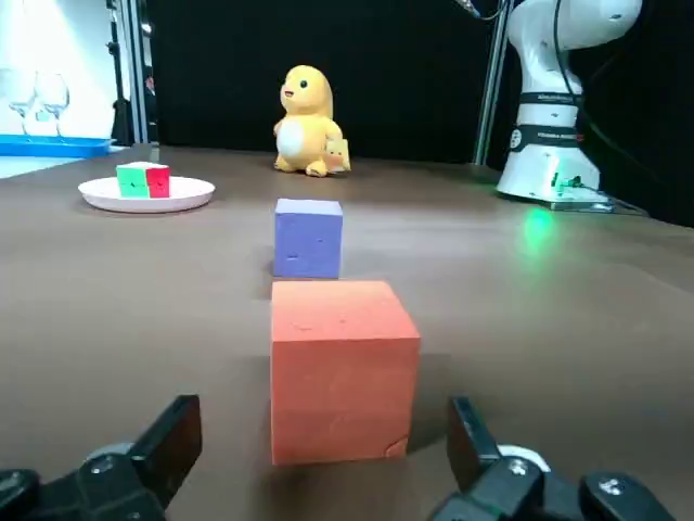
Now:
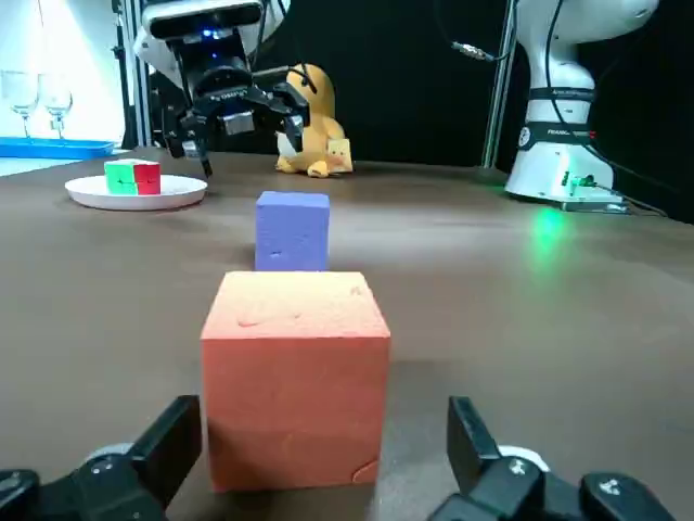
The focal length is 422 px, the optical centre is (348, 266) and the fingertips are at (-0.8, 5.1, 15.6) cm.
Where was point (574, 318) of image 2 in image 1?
[566, 315]
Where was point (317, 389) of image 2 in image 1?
[360, 380]
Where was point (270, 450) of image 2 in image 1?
[320, 431]
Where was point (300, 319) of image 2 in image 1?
[345, 323]
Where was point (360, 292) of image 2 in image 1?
[390, 300]
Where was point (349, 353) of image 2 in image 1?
[388, 351]
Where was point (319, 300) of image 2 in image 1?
[357, 306]
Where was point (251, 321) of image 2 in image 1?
[307, 326]
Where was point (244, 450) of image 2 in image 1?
[299, 431]
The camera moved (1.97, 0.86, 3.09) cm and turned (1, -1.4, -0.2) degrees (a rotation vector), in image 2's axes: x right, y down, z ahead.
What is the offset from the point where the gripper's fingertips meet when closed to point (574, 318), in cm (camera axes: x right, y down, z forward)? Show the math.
Match in image 1: (566, 315)
Lens distortion: small
Without the rotation = (566, 315) rotated by (-1, 1.4, 0.2) degrees = (580, 324)
Parallax in x = 580 - 574 = 6 px, too small to triangulate
Depth ≈ 31.3 cm
Right of the camera = (x - centre x) · depth / focal length = (574 - 348) · 31.3 / 422 = 16.8 cm
Down from the camera = (y - centre y) · depth / focal length = (318 - 266) · 31.3 / 422 = 3.9 cm
Offset = (right, down, depth) - fingertips = (16.8, 3.9, 31.3) - (-0.8, 5.1, 15.6) = (17.6, -1.2, 15.7) cm
Between the fingers? no
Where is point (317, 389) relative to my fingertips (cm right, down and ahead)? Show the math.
Match in image 1: (360, 380)
Lens distortion: small
Without the rotation = (360, 380) rotated by (-1, 1.4, 0.2) degrees = (370, 388)
Parallax in x = 370 - 317 = 53 px
Pixels from centre = 370 - 348 = 22 px
Depth = (focal length · move right - pixels from centre · move ahead) / parallax = (422 · 1.97 - 22 · 3.09) / 53 = (831.34 - 67.98) / 53 = 763.36 / 53 = 14.4 cm
Right of the camera = (x - centre x) · depth / focal length = (317 - 348) · 14.4 / 422 = -1.1 cm
Down from the camera = (y - centre y) · depth / focal length = (389 - 266) · 14.4 / 422 = 4.2 cm
Offset = (right, down, depth) - fingertips = (-1.1, 4.2, 14.4) - (-0.8, 5.1, 15.6) = (-0.3, -0.9, -1.2) cm
Between the fingers? maybe
